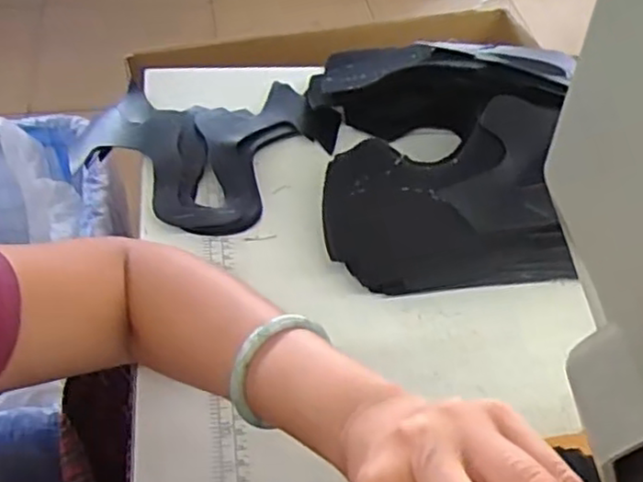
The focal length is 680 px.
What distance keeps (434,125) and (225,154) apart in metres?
0.206

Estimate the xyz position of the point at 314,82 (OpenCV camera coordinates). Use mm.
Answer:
(-7, -156, 665)

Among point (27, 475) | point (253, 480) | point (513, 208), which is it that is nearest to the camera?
point (253, 480)

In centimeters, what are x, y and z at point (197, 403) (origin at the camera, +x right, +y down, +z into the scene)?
(-8.2, 10.7, 44.7)

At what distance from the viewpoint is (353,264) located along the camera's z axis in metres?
0.518

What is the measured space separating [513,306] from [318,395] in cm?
25.8

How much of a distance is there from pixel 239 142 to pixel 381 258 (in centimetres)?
17.7

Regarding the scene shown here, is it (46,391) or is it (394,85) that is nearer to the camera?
(394,85)

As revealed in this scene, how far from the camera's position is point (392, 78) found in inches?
23.15

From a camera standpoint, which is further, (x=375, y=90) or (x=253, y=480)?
(x=375, y=90)

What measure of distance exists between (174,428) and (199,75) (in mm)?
389

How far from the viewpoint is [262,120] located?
621mm

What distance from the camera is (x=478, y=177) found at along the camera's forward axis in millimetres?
512

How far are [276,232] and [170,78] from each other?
0.245 metres

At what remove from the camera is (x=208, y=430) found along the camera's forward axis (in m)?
0.435

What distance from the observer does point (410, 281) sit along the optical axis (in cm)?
51.2

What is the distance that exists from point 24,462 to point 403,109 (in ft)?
1.631

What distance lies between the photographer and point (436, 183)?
51.8cm

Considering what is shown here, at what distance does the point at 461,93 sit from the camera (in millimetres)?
598

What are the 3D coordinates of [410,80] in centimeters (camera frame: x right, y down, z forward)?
(7.7, -14.0, 59.0)

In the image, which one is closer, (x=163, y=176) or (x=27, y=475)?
(x=163, y=176)

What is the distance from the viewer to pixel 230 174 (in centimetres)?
58.9

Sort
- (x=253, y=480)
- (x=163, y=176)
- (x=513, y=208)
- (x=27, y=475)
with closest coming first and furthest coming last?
(x=253, y=480), (x=513, y=208), (x=163, y=176), (x=27, y=475)
